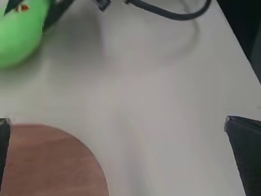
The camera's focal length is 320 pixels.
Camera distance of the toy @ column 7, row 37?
254 millimeters.
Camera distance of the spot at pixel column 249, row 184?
92 millimeters.
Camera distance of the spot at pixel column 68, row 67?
305 millimeters.
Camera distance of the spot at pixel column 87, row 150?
234 millimeters.
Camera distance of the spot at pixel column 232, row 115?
265 millimeters.
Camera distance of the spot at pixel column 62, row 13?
300 millimeters.
